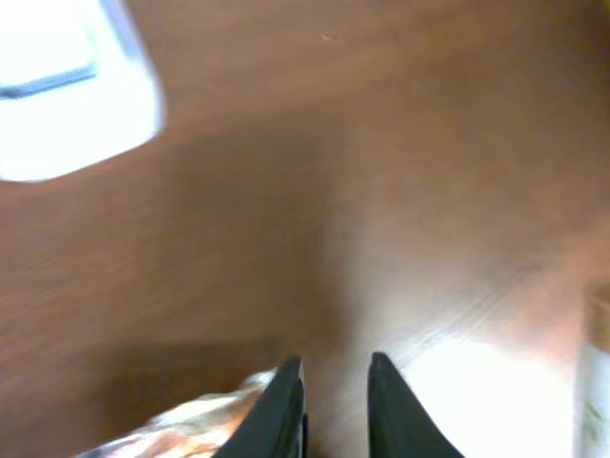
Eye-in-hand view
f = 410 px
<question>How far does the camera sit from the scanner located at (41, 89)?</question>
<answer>232 mm</answer>
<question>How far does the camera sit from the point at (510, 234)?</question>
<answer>445 mm</answer>
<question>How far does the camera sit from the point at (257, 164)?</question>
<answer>343 mm</answer>
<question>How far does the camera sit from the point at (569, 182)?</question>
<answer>506 mm</answer>
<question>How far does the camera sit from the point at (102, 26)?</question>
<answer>243 mm</answer>
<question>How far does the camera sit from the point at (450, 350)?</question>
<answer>388 mm</answer>
